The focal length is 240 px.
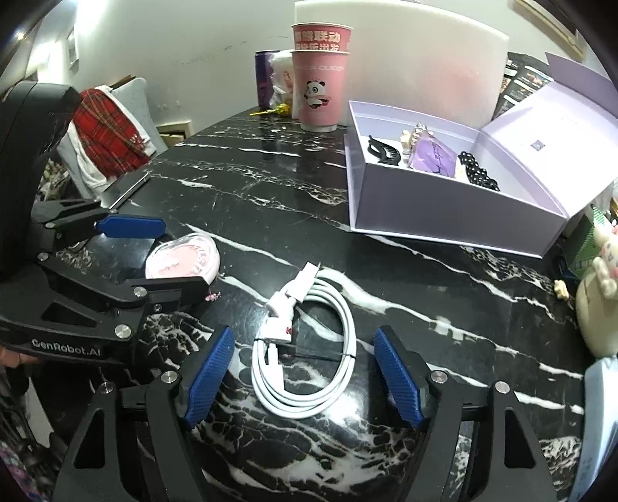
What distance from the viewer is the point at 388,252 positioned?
16.5cm

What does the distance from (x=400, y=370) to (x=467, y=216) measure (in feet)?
0.437

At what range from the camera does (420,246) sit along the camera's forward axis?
169 mm

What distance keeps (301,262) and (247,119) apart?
0.384 metres

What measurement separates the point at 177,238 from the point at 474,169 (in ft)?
1.097

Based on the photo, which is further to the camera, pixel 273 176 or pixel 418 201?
pixel 273 176

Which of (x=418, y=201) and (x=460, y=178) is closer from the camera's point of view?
(x=418, y=201)

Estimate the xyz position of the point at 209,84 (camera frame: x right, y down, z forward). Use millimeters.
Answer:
(-333, -630, 613)

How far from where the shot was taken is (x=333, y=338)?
0.124m

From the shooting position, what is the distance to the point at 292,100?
381 millimetres

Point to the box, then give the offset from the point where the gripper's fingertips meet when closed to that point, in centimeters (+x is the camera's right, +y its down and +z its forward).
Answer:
[437,209], offset (9.3, -7.5, 1.8)

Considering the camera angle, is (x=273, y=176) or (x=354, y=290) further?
(x=273, y=176)

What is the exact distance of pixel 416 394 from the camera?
65 millimetres

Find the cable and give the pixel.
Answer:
(309, 348)

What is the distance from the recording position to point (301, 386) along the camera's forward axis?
0.107 m

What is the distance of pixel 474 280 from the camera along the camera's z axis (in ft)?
0.482

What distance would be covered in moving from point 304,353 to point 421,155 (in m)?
0.208

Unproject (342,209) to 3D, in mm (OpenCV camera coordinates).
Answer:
(32, -46, 197)

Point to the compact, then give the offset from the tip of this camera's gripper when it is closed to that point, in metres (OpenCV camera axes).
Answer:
(184, 257), offset (-0.085, -0.041, 0.021)

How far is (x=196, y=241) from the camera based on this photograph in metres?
0.158
